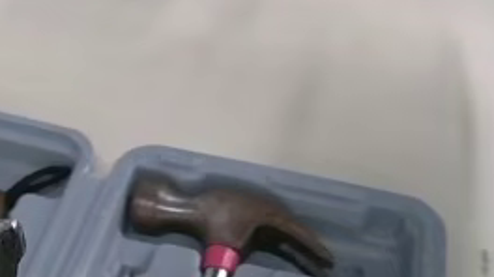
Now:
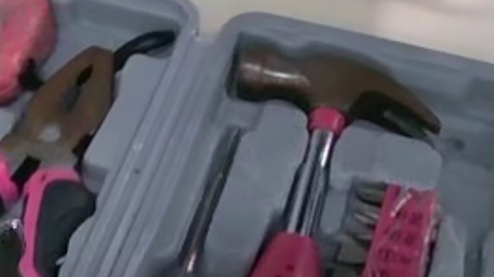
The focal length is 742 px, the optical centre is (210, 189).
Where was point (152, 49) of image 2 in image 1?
[45, 186]
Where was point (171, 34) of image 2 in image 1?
[66, 170]
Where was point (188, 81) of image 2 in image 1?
[77, 222]
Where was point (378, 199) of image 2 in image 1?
out of view
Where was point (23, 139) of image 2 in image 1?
out of view
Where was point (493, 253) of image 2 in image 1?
out of view
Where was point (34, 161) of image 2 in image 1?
out of view
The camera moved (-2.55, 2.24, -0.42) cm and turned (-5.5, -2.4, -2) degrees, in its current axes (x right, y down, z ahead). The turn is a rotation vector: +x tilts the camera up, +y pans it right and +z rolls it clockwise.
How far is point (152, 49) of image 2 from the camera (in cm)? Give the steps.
Same point in image 1: (45, 186)
Lens distortion: small
With the camera's turn undone = (45, 186) rotated by (5.5, 2.4, 2) degrees = (78, 110)
Parallax in x = 78 - 152 = -74 px
Pixels from centre = 78 - 210 = -132 px
Depth = (focal length * move right - pixels from centre * move ahead) / parallax = (742 * (-2.55) - (-132) * (-0.42)) / (-74) = (-1892.1 - 55.44) / (-74) = -1947.54 / (-74) = 26.3 cm
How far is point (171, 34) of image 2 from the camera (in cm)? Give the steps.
Same point in image 1: (66, 170)
Lens distortion: small
With the camera's turn undone = (66, 170) rotated by (5.5, 2.4, 2) degrees = (99, 94)
Parallax in x = 99 - 171 = -72 px
Pixels from centre = 99 - 210 = -111 px
Depth = (focal length * move right - pixels from centre * move ahead) / parallax = (742 * (-2.55) - (-111) * (-0.42)) / (-72) = (-1892.1 - 46.62) / (-72) = -1938.72 / (-72) = 26.9 cm
